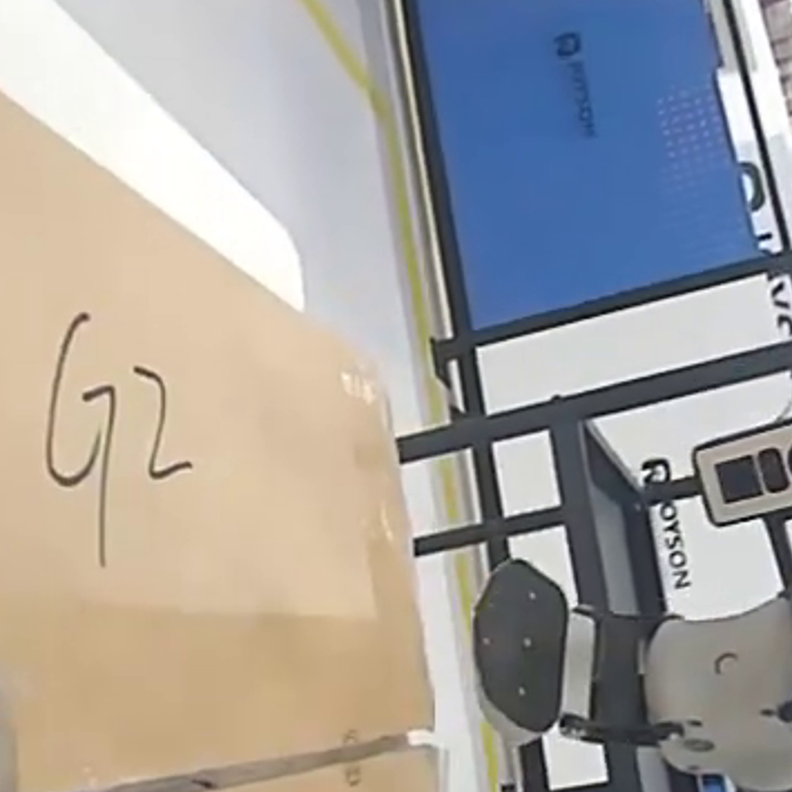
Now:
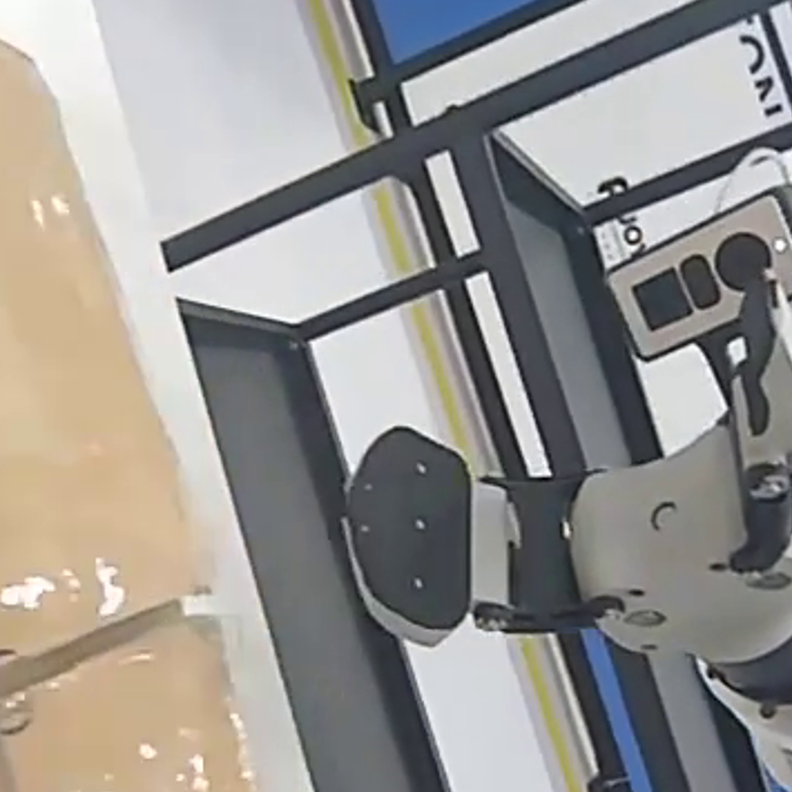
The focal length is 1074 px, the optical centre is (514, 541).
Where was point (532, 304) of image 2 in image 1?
[597, 552]
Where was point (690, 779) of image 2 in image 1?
out of view
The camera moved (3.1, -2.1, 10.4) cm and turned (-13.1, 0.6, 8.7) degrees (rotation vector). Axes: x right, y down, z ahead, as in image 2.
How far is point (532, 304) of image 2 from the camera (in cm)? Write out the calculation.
Same point in image 1: (597, 552)
Lens distortion: small
With the camera's turn undone = (597, 552) rotated by (13.1, -0.6, -8.7) degrees = (569, 291)
Shift in x = 569 − 532 = 37 px
Pixels from centre = 569 − 514 = 55 px
Depth = (focal length × move right − pixels from centre × move ahead) / shift = (1074 × 3.1 − 55 × 10.4) / 37 = (3329.4 − 572) / 37 = 2757.4 / 37 = 74.5 cm
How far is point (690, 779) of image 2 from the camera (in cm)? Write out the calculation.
Same point in image 1: out of view, so can't triangulate
Estimated depth ≈ 75.6 cm
